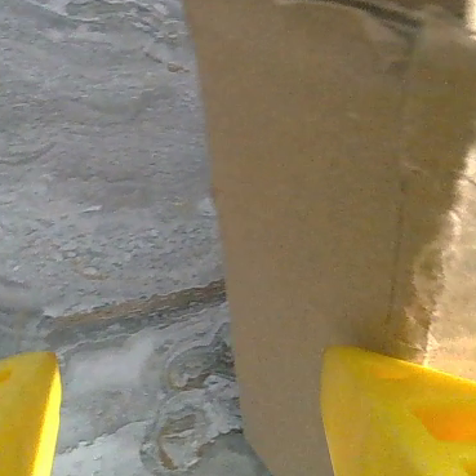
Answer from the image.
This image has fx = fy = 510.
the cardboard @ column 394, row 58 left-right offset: right: 3 cm
